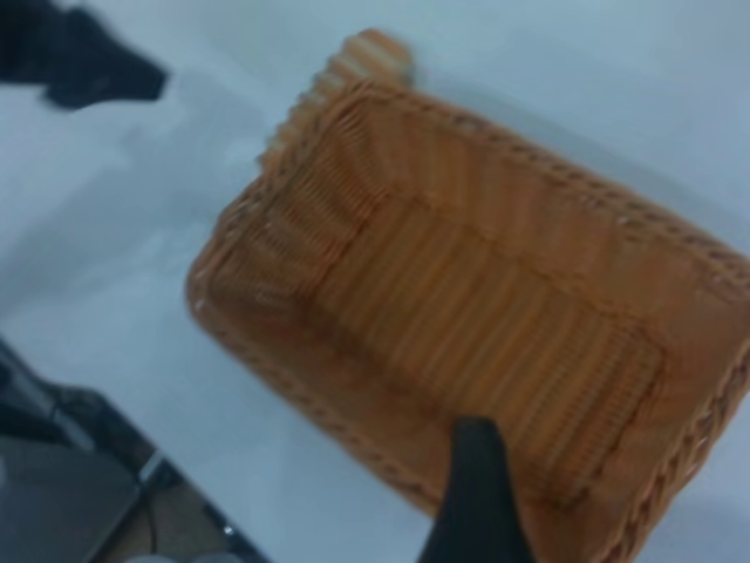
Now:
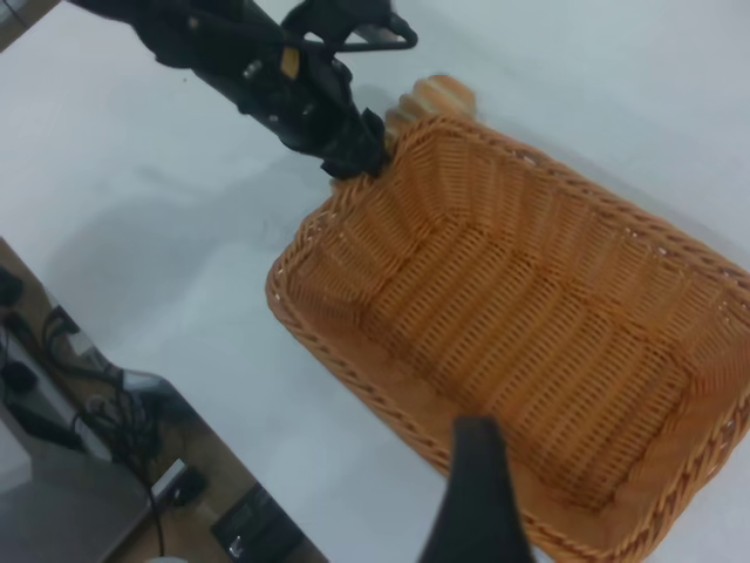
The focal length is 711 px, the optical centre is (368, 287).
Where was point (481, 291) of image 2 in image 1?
[432, 273]
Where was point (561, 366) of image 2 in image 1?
[524, 351]
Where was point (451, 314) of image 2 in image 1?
[401, 302]
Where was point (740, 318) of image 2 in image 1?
[713, 291]
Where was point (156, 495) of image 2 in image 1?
[144, 480]
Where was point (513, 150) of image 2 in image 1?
[450, 116]
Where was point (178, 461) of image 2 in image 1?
hidden
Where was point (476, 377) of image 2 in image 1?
[432, 369]
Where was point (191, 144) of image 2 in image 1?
[108, 128]
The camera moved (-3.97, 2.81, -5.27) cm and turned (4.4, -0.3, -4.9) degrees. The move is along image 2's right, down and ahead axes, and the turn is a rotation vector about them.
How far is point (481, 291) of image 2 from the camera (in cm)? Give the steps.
Match in image 1: (432, 273)
Lens distortion: small
Without the rotation = (432, 273) rotated by (-4.4, 0.3, 4.9) degrees = (434, 333)
Disparity in x = 434 - 481 = -47 px
Pixels from centre = 434 - 368 = 66 px
Depth = (focal length · move right - pixels from centre · move ahead) / disparity = (711 · (-3.97) - 66 · (-5.27)) / (-47) = (-2822.67 - (-347.82)) / (-47) = -2474.85 / (-47) = 52.7 cm
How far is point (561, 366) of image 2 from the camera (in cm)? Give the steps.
Match in image 1: (524, 351)
Lens distortion: small
Without the rotation = (524, 351) rotated by (-4.4, 0.3, 4.9) degrees = (521, 420)
Disparity in y = 420 - 366 = 54 px
Pixels from centre = 420 - 287 = 133 px
Depth = (focal length · move down - pixels from centre · move ahead) / disparity = (711 · 2.81 - 133 · (-5.27)) / 54 = (1997.91 - (-700.91)) / 54 = 2698.82 / 54 = 50.0 cm
